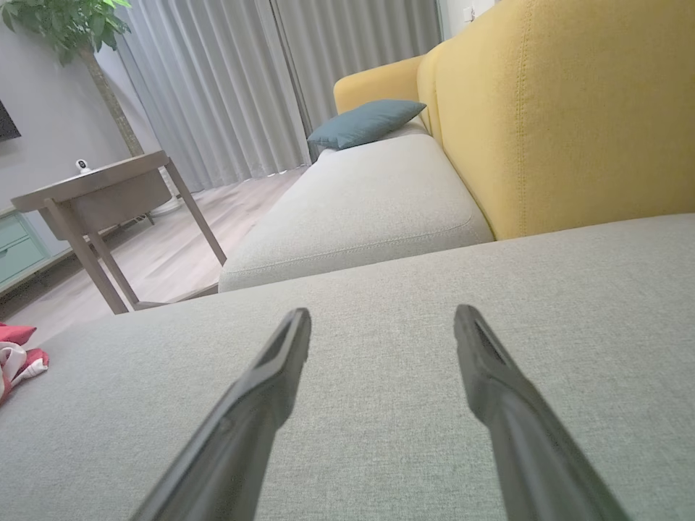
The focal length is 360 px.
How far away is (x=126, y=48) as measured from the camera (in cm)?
367.8

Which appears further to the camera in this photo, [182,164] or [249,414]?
[182,164]

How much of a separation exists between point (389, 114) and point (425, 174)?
931mm

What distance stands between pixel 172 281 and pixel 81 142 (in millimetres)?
2127

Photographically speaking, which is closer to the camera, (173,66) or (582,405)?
(582,405)

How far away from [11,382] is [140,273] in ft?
5.75

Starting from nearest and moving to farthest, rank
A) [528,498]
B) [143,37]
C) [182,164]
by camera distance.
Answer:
[528,498], [143,37], [182,164]

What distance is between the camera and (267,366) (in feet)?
0.27

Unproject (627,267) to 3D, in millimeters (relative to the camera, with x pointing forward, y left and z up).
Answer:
(320, -271, -6)

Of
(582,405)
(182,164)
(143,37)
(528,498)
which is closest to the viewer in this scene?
(528,498)

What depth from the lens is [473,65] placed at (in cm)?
68.1

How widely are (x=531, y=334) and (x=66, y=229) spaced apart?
1202 mm

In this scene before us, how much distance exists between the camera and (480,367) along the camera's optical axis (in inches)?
3.19

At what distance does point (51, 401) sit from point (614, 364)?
1.774ft

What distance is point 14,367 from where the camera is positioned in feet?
1.53

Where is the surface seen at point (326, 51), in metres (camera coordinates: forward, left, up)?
(3.474, 0.184, 1.944)

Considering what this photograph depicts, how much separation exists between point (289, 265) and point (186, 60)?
3.83m

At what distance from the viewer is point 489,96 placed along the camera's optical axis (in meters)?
0.58

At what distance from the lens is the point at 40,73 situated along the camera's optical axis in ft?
9.40

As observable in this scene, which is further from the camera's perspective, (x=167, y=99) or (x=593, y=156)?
(x=167, y=99)

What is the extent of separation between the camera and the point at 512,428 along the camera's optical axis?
6.7cm

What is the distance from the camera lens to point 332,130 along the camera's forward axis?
5.891ft

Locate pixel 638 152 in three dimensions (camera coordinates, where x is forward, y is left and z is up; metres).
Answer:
(0.472, -0.409, 0.154)
